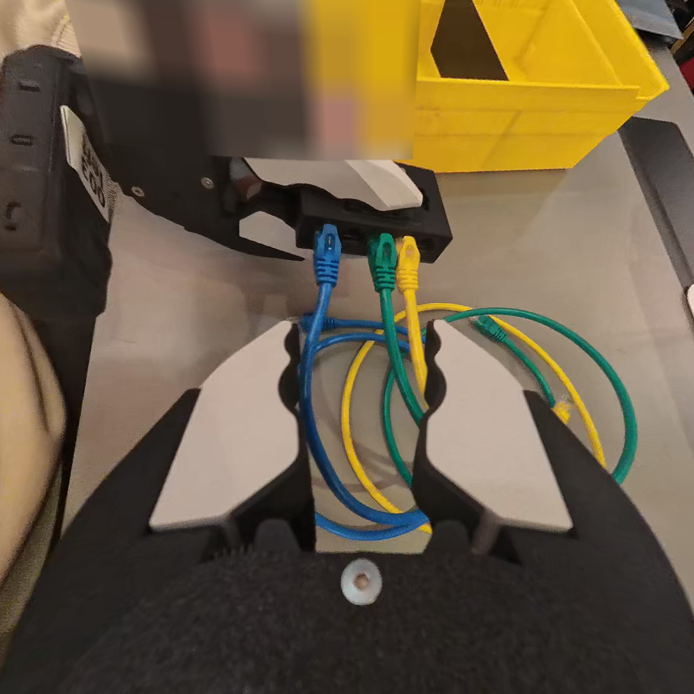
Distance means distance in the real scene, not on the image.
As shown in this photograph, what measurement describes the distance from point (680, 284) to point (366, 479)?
0.422 m

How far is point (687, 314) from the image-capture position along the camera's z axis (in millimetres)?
348

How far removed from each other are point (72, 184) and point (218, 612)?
6.00 inches

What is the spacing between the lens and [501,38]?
41.6 centimetres

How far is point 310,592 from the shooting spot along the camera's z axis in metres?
0.048

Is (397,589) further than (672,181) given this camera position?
No

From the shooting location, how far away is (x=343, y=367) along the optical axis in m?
0.276

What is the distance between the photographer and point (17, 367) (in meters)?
0.276

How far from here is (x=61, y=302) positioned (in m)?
0.128

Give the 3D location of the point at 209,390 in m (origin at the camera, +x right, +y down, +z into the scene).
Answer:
(-0.036, 0.012, 0.092)

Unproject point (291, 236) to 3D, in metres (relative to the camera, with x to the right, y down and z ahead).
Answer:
(-0.031, -0.063, 0.196)

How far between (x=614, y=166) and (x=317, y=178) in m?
0.461

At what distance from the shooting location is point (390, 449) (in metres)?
0.252

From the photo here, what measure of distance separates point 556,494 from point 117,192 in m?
0.368

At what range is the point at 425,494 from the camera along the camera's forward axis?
2.87 inches

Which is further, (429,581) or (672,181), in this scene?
(672,181)

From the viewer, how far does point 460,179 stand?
36.3cm

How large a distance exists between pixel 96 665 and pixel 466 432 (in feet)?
0.232

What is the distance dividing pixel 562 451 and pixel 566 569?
0.026m

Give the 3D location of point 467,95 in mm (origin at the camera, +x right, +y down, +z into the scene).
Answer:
(99, -202, 267)
